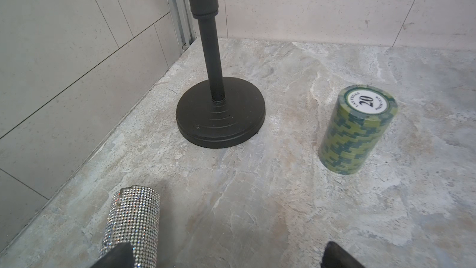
Query: fingertips—the black stand at pixel [219, 112] distance? Tell me briefly.
Result: roughly 16cm
Query: How far does the hand have to reach forward to get level with the glittery silver tube at pixel [133, 232]? Tell me briefly.
Result: Roughly 4cm ahead of the tips.
Query: pointing line of jaws within 4.6cm of the glittery silver tube at pixel [133, 232]
Reply YES or NO.
Result: NO
